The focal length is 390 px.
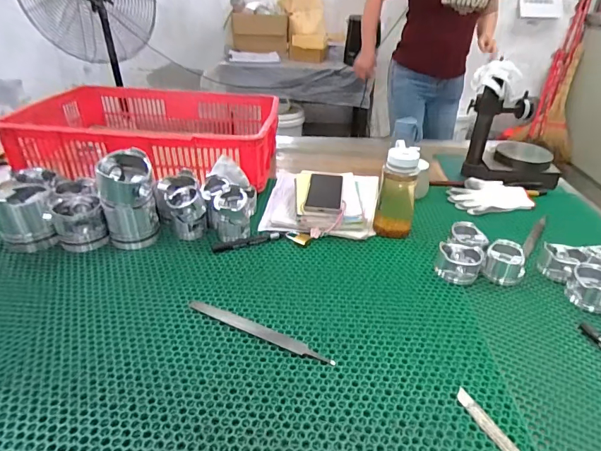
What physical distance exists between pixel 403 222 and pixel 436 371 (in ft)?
1.17

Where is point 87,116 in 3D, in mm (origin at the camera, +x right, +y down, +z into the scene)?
(-580, -299, 1103)

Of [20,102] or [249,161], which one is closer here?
[249,161]

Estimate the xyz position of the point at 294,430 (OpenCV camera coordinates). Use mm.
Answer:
(-5, 234, 449)

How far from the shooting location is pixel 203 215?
0.77m

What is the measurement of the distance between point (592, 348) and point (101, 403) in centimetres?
67.4

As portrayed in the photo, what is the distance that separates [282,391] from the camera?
492 millimetres

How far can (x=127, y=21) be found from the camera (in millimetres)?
1759

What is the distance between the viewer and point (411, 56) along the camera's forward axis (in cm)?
161.3

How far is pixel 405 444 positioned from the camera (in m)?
0.43

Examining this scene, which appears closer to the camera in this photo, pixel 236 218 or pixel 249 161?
pixel 236 218

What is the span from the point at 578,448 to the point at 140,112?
1260mm

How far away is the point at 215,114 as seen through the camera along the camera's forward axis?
1.22m

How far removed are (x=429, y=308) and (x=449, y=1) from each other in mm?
1276

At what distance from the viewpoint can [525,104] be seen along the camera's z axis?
0.99 meters

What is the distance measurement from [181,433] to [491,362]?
411 millimetres

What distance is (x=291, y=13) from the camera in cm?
236.8

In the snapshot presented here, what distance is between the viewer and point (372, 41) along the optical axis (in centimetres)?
156.8

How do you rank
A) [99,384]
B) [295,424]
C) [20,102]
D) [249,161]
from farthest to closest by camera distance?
1. [20,102]
2. [249,161]
3. [99,384]
4. [295,424]

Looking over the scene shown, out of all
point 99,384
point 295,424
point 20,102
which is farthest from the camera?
point 20,102

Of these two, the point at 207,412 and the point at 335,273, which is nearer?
the point at 207,412

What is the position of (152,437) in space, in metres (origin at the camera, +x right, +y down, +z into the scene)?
(-0.164, 0.236, 0.446)

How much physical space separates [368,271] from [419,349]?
0.19 meters
